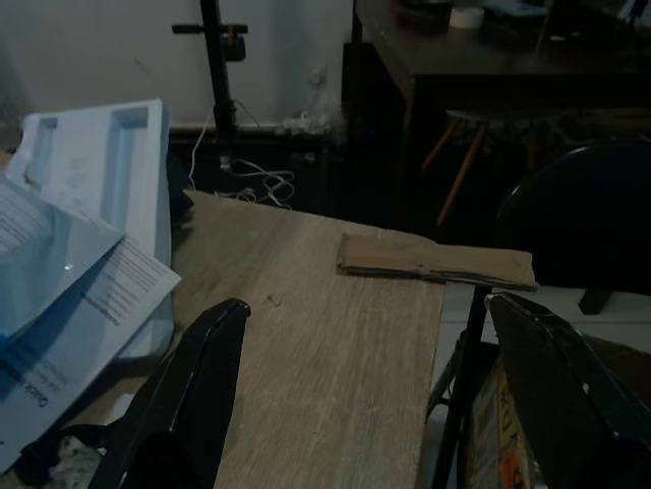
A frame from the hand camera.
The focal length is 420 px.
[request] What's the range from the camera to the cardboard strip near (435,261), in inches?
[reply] 12.3 in
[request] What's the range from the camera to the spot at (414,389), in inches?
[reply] 9.5 in
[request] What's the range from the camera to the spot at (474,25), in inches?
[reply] 39.9 in
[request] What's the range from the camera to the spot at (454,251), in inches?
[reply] 12.7 in
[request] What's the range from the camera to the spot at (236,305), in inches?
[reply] 4.0 in
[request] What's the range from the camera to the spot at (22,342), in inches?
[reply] 9.2 in
